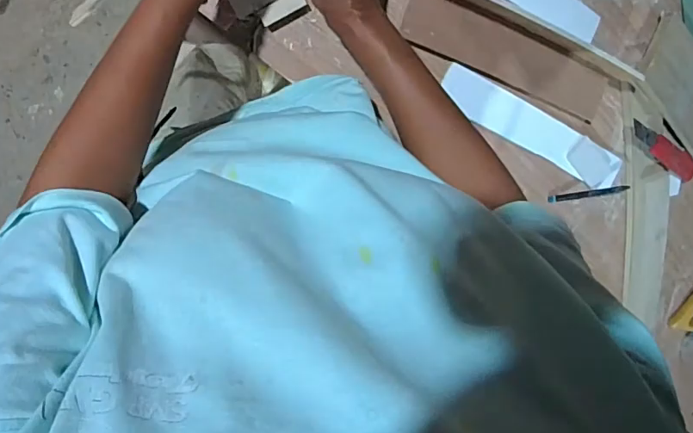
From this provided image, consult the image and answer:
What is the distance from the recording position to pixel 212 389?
210 mm

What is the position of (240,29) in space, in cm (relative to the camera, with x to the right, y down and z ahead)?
(-9.9, -17.9, 47.8)

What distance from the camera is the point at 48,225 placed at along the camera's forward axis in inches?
9.92

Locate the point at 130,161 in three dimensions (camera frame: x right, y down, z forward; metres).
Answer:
(-0.145, -0.035, 0.334)

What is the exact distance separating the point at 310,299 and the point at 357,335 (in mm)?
28

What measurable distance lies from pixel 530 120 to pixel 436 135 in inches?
7.78

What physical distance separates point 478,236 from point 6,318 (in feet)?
0.79

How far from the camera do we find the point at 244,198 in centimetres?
29.1

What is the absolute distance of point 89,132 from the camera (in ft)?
1.02

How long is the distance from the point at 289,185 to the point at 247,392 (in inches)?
5.43

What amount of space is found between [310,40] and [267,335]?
13.63 inches

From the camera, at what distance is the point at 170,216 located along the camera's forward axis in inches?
10.44

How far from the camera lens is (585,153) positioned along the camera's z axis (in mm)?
578

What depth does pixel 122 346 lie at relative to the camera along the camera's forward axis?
210mm

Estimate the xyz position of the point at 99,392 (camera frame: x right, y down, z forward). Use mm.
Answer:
(-94, 75, 188)

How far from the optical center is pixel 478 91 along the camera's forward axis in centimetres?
52.9

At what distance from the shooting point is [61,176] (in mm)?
303
